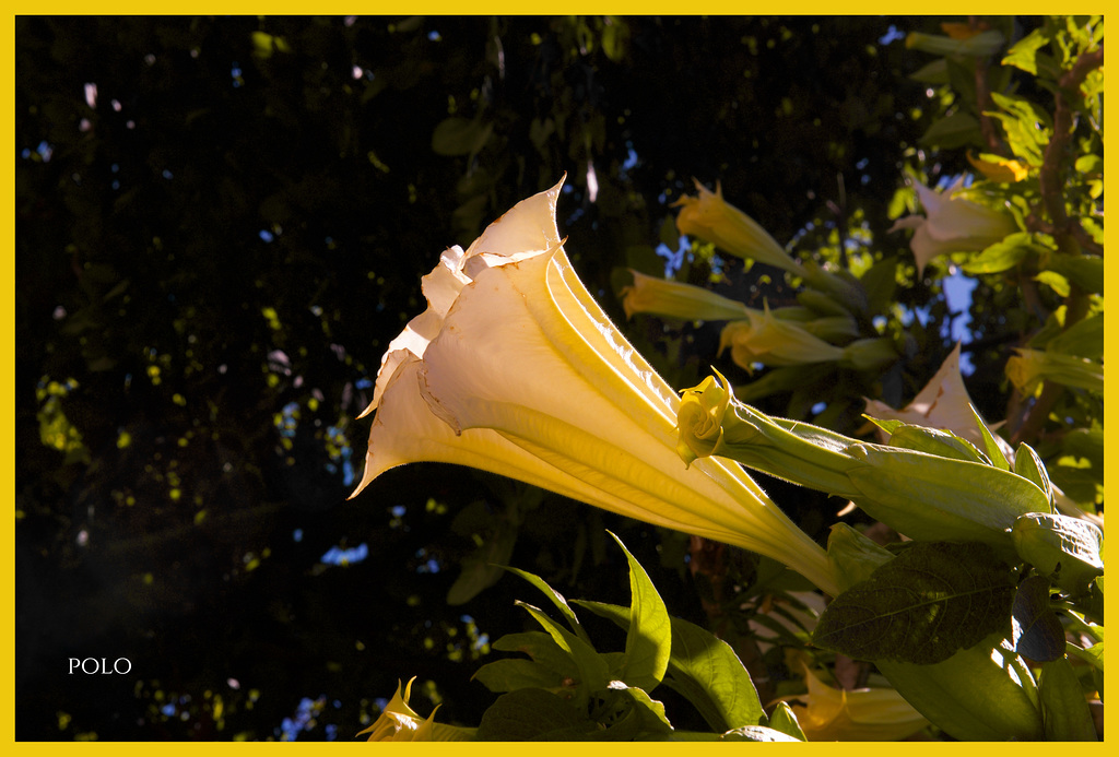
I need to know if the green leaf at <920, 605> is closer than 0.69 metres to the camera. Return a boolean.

true

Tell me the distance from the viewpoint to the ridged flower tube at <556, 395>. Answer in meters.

Looks like 0.400 metres.

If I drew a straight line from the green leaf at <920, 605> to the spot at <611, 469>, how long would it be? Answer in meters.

About 0.125 metres apart.

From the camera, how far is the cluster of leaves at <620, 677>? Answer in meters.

Roughly 0.400 metres.

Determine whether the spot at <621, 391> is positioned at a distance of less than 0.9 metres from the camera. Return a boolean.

true

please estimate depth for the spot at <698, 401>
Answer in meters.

I'd estimate 0.383 metres.

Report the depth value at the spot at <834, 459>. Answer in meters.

0.384 metres from the camera.

